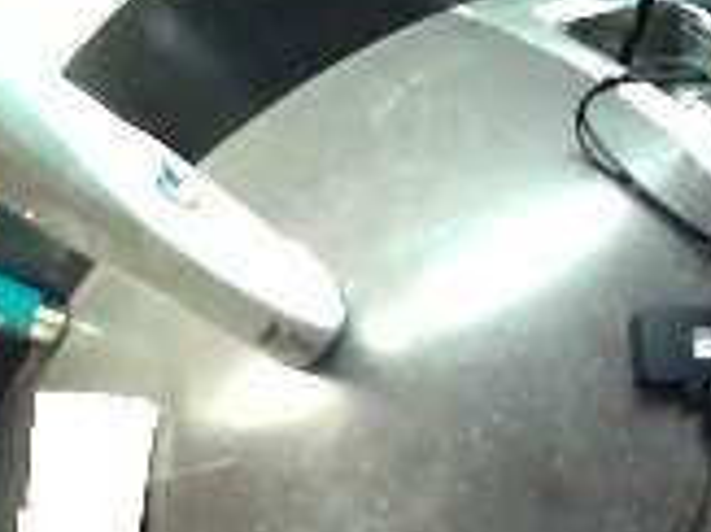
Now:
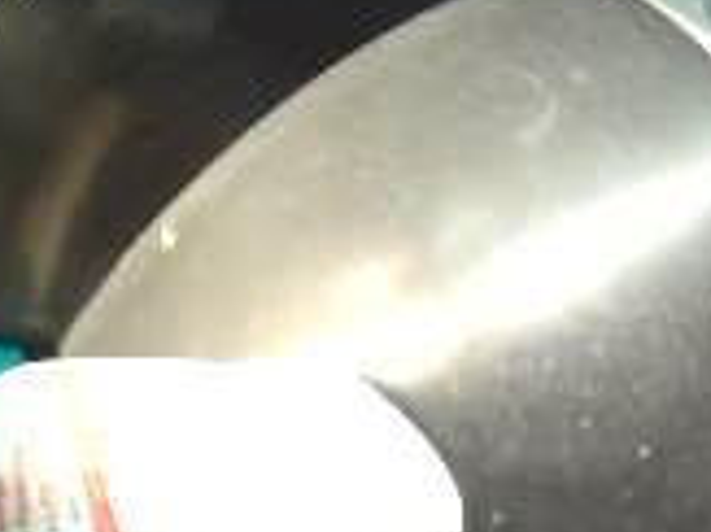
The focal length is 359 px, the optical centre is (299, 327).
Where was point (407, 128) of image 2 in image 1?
[318, 120]
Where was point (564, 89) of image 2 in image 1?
[413, 82]
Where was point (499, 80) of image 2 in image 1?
[374, 86]
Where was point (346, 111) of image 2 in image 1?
[287, 117]
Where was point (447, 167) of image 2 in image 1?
[336, 135]
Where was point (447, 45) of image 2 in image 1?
[350, 73]
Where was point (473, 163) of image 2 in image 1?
[350, 130]
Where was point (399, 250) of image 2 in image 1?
[305, 178]
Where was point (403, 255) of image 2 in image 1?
[307, 180]
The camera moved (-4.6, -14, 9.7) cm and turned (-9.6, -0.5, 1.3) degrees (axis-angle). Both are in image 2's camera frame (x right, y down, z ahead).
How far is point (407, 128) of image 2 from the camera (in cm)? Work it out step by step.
Match in image 1: (318, 120)
Lens distortion: too large to triangulate
Depth by eye ≈ 18.2 cm
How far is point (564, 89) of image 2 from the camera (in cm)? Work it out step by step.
Match in image 1: (413, 82)
Lens distortion: too large to triangulate
Depth by eye ≈ 13.4 cm
